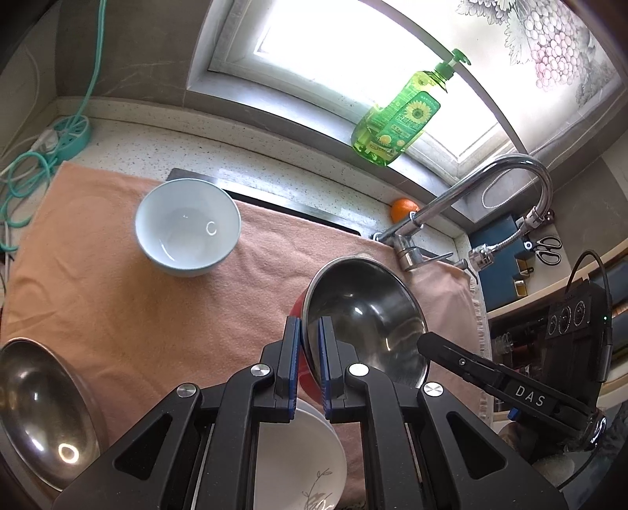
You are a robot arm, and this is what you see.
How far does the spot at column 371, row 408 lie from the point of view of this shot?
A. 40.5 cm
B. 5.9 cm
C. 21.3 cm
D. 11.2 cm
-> B
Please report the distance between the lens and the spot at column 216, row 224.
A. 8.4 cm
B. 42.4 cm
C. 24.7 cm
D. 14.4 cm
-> C
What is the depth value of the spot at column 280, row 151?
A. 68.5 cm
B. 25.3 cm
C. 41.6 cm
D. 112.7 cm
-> C
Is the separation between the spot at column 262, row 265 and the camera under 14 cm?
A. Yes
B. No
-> B
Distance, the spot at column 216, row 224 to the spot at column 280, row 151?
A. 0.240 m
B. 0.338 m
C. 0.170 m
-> A
